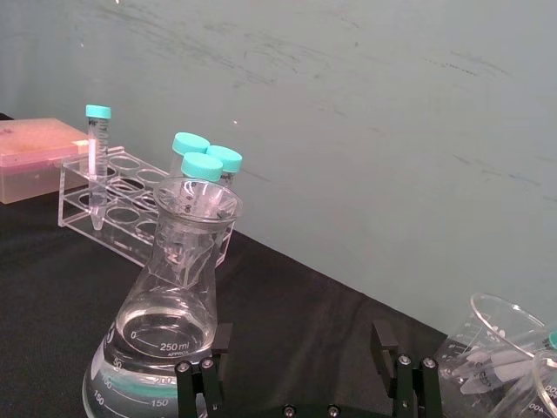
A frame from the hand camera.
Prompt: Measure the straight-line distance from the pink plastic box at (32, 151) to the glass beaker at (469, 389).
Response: approximately 18.1 in

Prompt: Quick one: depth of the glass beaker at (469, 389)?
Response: approximately 10.9 in

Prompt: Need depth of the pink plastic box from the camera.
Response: approximately 13.6 in

